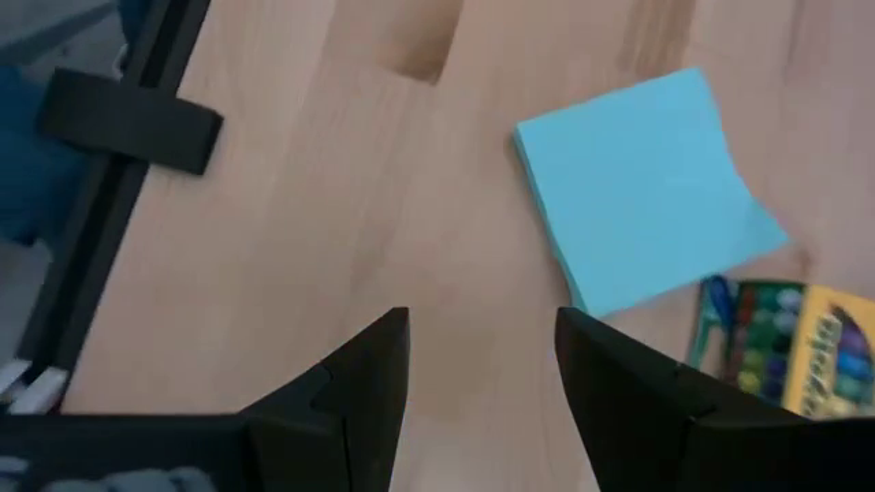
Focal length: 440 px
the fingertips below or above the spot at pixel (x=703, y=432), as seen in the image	Above
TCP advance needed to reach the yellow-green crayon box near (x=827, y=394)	24 millimetres
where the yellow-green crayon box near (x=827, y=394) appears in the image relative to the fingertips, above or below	Below
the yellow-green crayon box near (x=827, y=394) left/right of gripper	Right
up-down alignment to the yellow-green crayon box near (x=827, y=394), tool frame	Down by 41 millimetres
